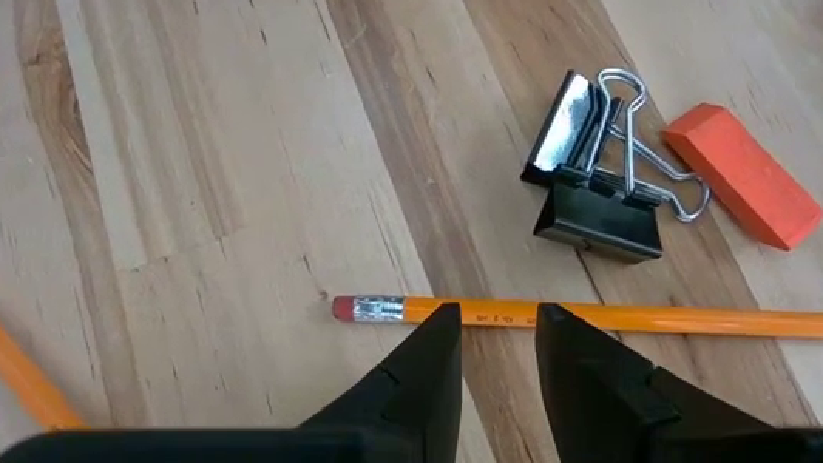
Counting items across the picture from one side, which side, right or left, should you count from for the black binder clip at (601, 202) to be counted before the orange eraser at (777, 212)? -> left
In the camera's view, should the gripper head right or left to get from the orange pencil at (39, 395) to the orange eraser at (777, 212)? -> right
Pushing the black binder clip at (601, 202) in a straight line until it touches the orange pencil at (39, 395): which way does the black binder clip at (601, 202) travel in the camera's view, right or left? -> left
